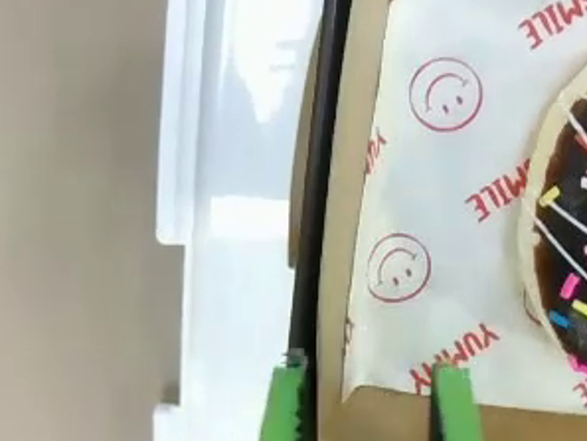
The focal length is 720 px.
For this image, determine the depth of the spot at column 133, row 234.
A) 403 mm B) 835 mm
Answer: A
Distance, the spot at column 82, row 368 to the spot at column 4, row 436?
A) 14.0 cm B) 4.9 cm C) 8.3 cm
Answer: C
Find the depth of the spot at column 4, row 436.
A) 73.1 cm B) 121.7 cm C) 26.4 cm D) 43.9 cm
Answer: D
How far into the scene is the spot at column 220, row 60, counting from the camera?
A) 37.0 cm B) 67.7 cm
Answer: A
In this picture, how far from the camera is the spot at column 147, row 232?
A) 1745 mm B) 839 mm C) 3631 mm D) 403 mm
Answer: D
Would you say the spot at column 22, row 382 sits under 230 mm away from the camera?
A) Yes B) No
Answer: B
